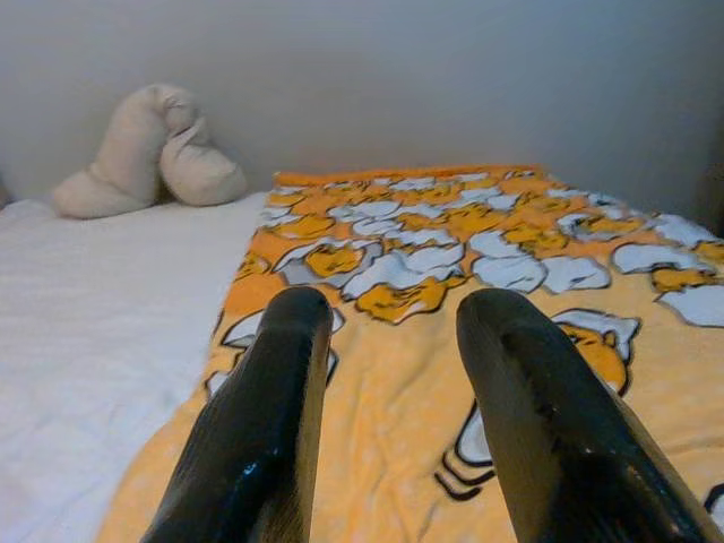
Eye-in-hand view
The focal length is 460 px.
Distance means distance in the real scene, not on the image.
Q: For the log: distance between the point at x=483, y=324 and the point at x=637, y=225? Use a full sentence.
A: A straight line from the point at x=483, y=324 to the point at x=637, y=225 would be 826 mm long.
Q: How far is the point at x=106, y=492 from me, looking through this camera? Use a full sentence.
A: The point at x=106, y=492 is at a depth of 349 mm.
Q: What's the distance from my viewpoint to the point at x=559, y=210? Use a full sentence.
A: In this image, the depth of the point at x=559, y=210 is roughly 897 mm.
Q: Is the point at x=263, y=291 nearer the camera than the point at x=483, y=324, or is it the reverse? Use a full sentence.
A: Weighing the point at x=263, y=291 against the point at x=483, y=324 for camera distance, the nearer is the point at x=483, y=324.
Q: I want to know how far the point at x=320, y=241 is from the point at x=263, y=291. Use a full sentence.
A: The distance from the point at x=320, y=241 to the point at x=263, y=291 is 203 mm.
